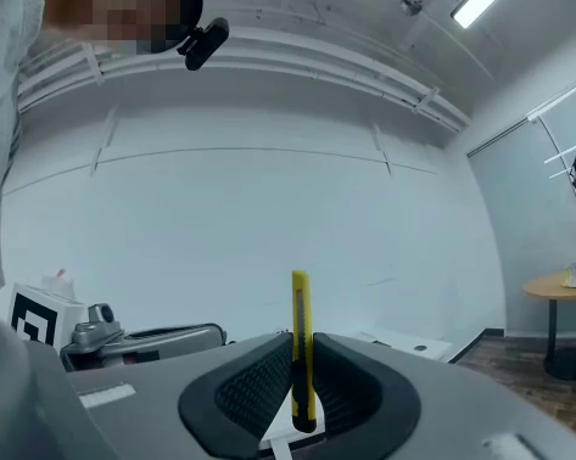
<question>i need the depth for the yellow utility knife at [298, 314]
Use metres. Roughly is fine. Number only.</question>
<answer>0.11</answer>
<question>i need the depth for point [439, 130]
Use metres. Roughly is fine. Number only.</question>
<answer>2.01</answer>
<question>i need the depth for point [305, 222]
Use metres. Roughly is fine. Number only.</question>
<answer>1.22</answer>
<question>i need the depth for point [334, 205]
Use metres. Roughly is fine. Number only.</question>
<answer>1.31</answer>
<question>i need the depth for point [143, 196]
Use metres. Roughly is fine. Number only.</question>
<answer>1.04</answer>
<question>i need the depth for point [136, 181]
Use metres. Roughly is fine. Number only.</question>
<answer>1.06</answer>
